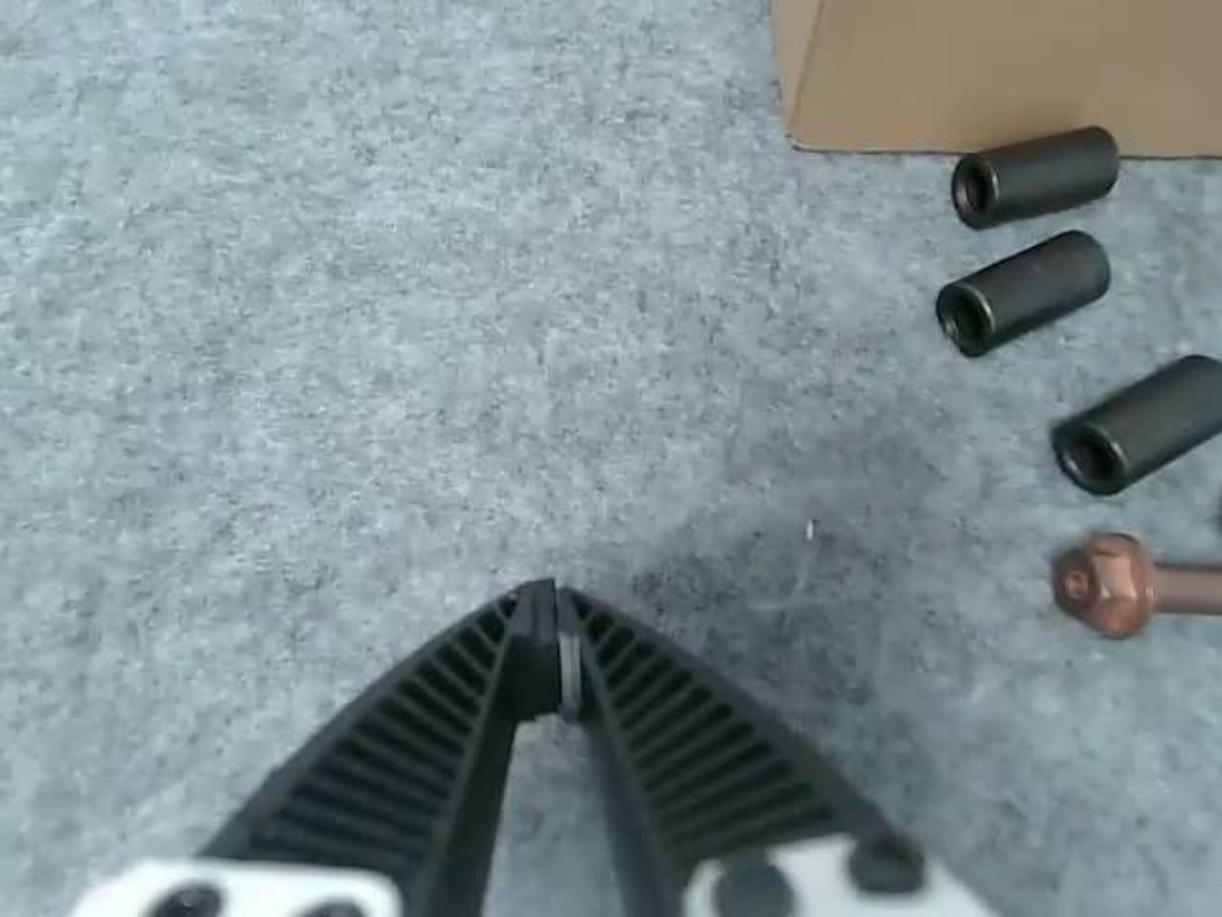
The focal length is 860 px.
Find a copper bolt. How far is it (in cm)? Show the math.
Pixel: (1110, 583)
Edges: (1137, 543), (1137, 631)
Span in the image = 631 - 543 = 88 px
True span ≈ 1.6 cm
Distance = focal length · true span / span in the image = 860 · 1.6 / 88 = 15.6 cm
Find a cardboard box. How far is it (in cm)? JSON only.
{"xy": [881, 75], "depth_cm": 20.6}
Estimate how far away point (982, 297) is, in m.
0.188
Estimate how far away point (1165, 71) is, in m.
0.201
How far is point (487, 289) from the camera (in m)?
0.207
